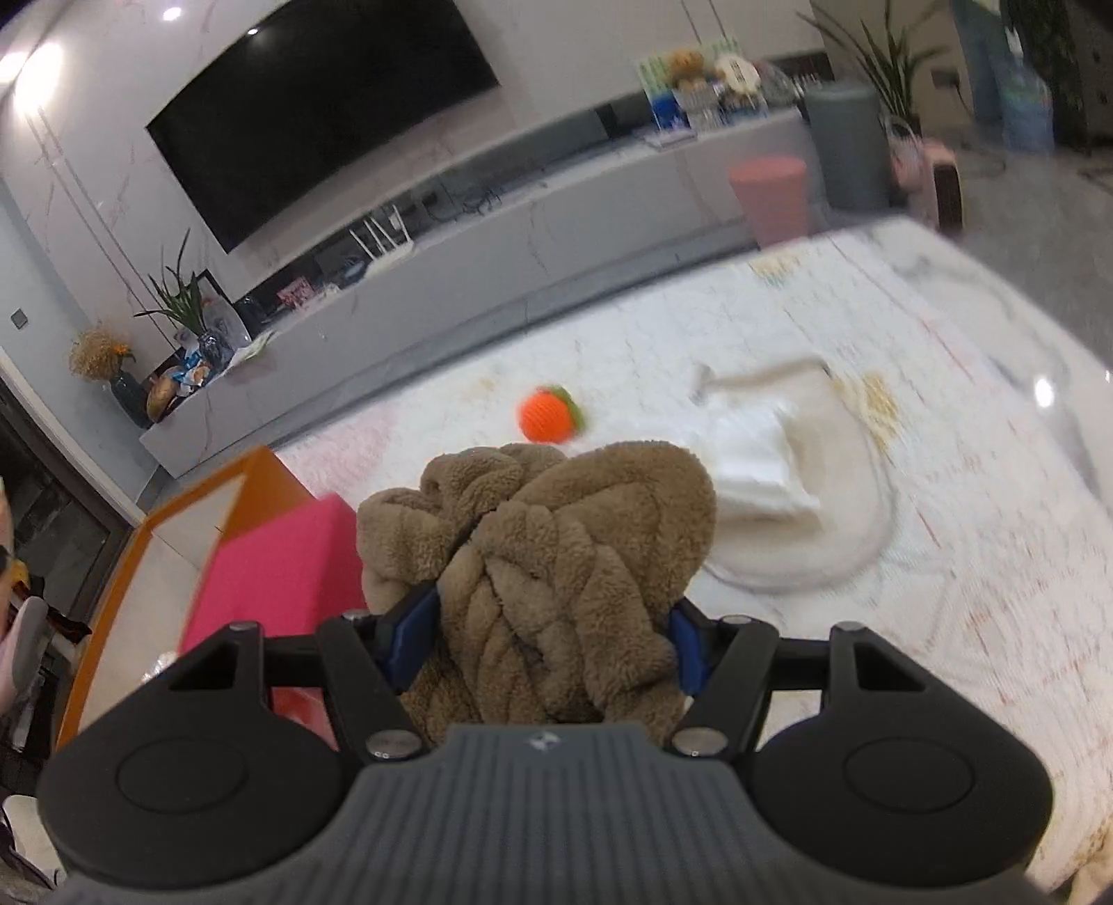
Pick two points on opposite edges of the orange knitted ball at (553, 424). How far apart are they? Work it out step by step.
Actual size ≈ 4.5 cm
Endpoints: (530, 394), (568, 442)
Size in the image = √((568 - 530)² + (442 - 394)²) = 61 px
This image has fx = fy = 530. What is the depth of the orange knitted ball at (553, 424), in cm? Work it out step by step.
Depth = focal length · actual size / size in the image = 530 · 4.5 / 61 = 39.1 cm
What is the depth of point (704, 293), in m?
0.468
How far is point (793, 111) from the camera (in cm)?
120.1
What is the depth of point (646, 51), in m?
1.259
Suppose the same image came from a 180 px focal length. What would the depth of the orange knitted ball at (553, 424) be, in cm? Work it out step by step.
Depth = focal length · actual size / size in the image = 180 · 4.5 / 61 = 13.3 cm
